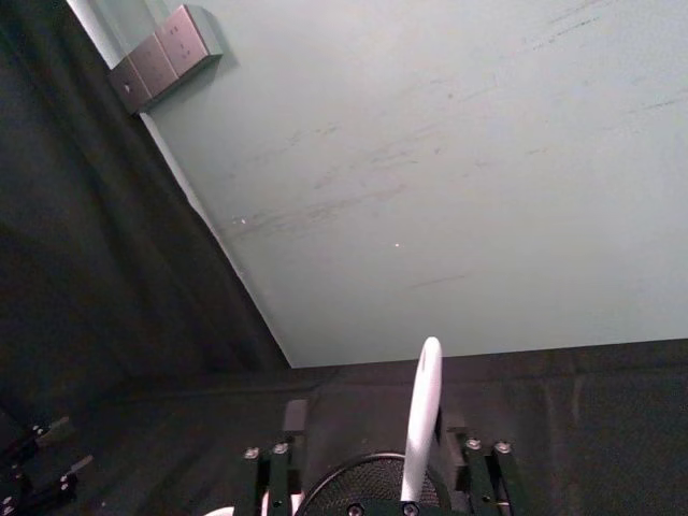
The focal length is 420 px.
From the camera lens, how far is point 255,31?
720 mm

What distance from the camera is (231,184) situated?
0.900 metres

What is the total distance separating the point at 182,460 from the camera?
518 millimetres

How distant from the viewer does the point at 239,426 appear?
0.534 m

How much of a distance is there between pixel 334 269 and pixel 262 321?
0.253m

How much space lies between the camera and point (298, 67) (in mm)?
718

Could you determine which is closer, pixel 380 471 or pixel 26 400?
pixel 380 471

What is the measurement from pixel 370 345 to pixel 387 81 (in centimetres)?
54.6

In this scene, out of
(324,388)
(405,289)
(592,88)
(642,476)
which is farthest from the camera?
(405,289)

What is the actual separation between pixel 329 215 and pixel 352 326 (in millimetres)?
260

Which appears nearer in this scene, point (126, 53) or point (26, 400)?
point (26, 400)

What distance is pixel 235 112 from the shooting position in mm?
812

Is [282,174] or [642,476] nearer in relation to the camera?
[642,476]

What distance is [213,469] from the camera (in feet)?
1.568

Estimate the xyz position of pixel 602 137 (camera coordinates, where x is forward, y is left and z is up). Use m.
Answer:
(0.580, -0.358, 0.169)

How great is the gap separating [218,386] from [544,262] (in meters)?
0.562

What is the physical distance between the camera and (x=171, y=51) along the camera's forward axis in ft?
2.494

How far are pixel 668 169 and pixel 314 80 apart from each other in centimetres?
54.1

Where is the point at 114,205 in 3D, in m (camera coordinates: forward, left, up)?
(0.876, 0.476, 0.111)

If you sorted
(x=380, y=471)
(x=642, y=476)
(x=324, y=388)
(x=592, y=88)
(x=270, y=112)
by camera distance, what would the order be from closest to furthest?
1. (x=380, y=471)
2. (x=642, y=476)
3. (x=324, y=388)
4. (x=592, y=88)
5. (x=270, y=112)

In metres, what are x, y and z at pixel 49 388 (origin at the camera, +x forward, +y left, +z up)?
(0.820, 0.573, -0.254)

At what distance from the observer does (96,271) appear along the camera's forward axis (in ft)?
2.845

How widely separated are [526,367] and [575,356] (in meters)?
0.045
